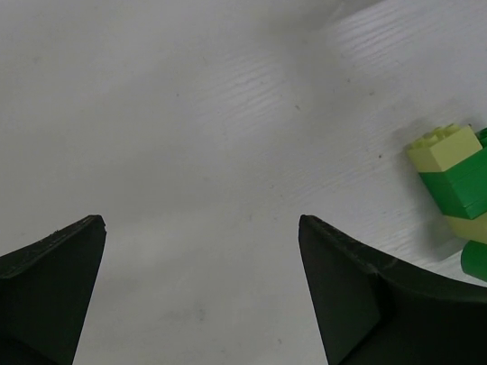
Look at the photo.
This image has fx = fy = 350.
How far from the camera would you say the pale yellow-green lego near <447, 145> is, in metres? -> about 0.238 metres
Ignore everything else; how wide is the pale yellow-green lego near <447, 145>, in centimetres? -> about 2.9 centimetres
